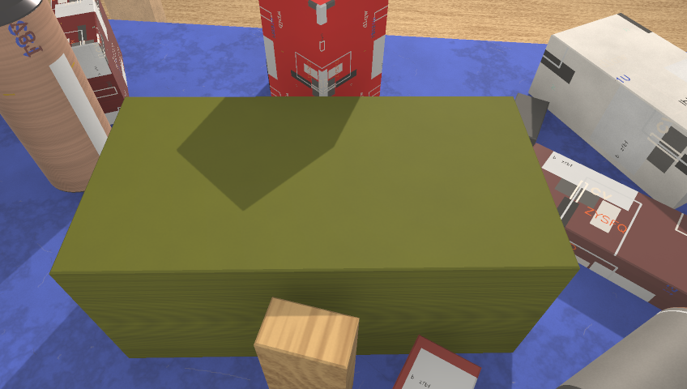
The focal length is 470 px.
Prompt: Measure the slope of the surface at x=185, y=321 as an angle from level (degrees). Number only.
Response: 90

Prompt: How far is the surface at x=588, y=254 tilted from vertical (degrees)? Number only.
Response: 0

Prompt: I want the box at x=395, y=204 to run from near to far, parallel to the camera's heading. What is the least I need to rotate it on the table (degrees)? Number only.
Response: 88

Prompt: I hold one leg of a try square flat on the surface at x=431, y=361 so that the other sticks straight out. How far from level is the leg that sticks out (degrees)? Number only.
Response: 90

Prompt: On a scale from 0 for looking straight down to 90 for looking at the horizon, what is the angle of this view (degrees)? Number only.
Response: 39

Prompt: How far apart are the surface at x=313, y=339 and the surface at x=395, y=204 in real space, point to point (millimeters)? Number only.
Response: 69

